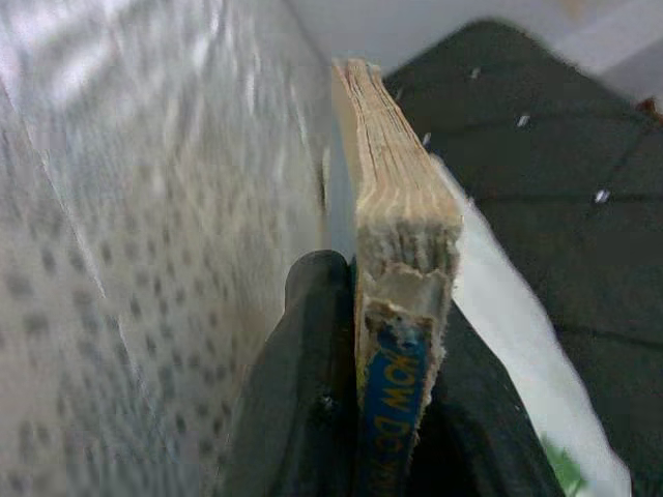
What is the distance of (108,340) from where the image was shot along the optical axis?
0.16m

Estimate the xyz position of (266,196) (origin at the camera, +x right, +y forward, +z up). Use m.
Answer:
(-0.060, 0.368, 0.046)

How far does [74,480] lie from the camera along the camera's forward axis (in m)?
0.13

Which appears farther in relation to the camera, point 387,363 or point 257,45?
point 257,45

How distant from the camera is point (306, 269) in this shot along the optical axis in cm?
8.9

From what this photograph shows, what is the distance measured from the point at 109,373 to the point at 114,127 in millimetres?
134

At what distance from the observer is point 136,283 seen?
0.604 ft

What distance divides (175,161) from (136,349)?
0.13 m

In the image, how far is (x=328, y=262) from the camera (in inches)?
3.51

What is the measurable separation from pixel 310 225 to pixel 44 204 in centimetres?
29.0

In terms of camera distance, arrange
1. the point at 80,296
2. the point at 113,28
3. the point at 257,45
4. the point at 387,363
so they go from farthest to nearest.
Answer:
the point at 257,45 → the point at 113,28 → the point at 80,296 → the point at 387,363

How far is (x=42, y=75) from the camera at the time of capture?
0.19 metres

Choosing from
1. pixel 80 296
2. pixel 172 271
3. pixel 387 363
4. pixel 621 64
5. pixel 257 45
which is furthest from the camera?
pixel 621 64

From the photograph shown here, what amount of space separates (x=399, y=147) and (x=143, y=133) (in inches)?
8.26

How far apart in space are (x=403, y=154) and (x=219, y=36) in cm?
46.4

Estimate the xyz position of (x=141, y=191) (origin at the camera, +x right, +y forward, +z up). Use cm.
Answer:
(-10.0, 21.6, 3.0)

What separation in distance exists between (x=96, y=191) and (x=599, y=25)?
47.27 inches

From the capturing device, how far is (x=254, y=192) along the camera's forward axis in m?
0.35

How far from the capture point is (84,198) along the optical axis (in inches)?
7.10

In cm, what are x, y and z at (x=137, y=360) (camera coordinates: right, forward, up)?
(-7.8, 16.6, -4.5)

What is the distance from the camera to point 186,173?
0.27 m

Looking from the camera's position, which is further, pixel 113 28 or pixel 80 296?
pixel 113 28
